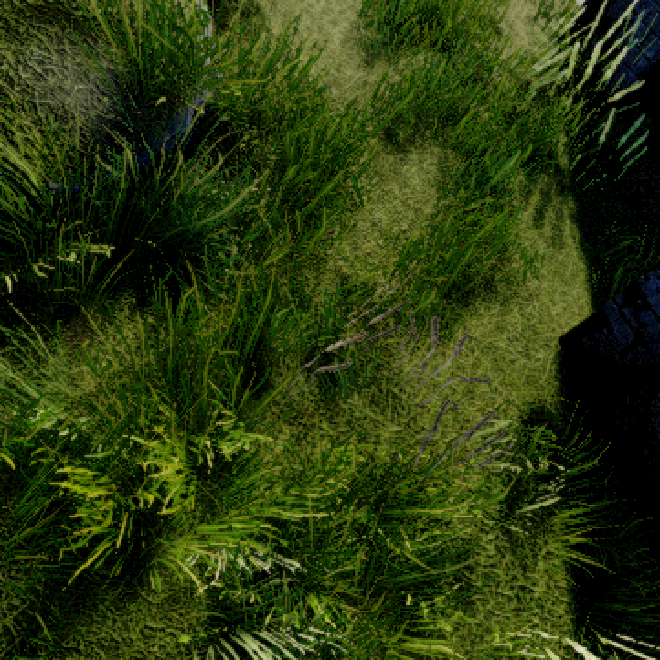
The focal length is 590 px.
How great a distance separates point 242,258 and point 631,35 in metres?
4.65

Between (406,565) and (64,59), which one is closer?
(406,565)

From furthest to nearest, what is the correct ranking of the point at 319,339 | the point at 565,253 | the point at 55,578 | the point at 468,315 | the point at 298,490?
the point at 565,253, the point at 468,315, the point at 319,339, the point at 298,490, the point at 55,578

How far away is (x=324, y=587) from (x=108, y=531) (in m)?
0.96

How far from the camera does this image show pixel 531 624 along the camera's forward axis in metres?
2.84

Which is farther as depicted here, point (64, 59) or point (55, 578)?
point (64, 59)

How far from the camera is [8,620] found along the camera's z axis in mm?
2437

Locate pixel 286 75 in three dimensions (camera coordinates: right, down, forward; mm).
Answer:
(-295, -1817, 4189)

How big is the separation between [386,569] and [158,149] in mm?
2548

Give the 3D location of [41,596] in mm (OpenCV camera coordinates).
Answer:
(-1147, 1071, 2474)

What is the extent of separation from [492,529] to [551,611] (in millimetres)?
509

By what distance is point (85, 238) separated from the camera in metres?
3.26

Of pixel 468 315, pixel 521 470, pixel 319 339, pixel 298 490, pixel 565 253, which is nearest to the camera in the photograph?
pixel 298 490

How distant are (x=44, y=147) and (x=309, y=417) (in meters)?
1.97

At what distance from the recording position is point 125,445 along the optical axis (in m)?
2.68

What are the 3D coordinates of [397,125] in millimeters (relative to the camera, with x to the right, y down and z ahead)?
(564, -1659, 4676)

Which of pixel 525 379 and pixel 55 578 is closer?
pixel 55 578

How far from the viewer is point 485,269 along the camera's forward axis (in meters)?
4.20

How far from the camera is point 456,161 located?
471 centimetres

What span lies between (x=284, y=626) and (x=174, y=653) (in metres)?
0.47

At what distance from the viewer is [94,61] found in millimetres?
3340

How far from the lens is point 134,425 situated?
2.69 m

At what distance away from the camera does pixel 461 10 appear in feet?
17.8
